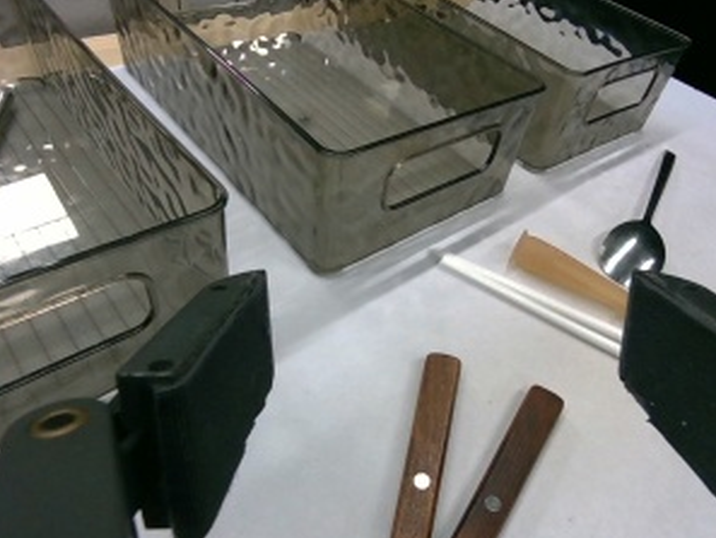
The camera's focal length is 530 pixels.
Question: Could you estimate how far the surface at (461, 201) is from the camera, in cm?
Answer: 31.0 centimeters

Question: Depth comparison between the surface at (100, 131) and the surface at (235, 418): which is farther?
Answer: the surface at (100, 131)

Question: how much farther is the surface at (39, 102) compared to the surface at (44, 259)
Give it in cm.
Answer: 8.8 centimeters

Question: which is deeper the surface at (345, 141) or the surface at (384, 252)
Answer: the surface at (345, 141)

